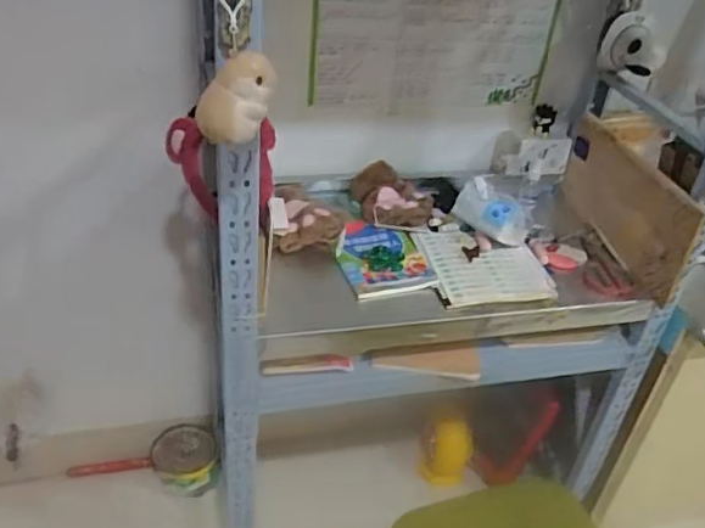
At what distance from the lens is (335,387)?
1135 millimetres

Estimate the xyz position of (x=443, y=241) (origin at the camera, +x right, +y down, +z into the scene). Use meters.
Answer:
(0.164, -0.040, 1.211)

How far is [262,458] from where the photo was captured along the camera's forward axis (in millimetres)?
1810

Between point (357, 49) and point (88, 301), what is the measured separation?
30.78 inches

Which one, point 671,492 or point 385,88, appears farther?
point 671,492

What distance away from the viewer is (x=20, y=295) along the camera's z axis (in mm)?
1455

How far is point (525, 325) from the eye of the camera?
3.721 feet

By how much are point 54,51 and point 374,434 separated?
1.156m

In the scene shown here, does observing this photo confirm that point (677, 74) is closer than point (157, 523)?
Yes

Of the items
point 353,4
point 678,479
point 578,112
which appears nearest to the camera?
point 353,4

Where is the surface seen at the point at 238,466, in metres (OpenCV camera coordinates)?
(-0.197, 0.351, 1.182)

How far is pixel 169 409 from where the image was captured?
5.222ft

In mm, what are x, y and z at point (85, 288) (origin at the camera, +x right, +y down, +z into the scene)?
(-564, 53, 1464)

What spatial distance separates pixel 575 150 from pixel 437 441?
811 mm

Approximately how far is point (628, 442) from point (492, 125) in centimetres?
71.4

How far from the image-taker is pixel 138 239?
140.5cm

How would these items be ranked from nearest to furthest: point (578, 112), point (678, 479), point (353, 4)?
point (353, 4)
point (578, 112)
point (678, 479)

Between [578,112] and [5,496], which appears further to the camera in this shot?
[5,496]

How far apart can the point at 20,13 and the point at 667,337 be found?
1.255 metres

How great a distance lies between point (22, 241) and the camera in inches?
55.26

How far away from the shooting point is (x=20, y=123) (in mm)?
1268

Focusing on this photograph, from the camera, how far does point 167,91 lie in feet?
3.957

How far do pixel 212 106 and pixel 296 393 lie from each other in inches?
21.44
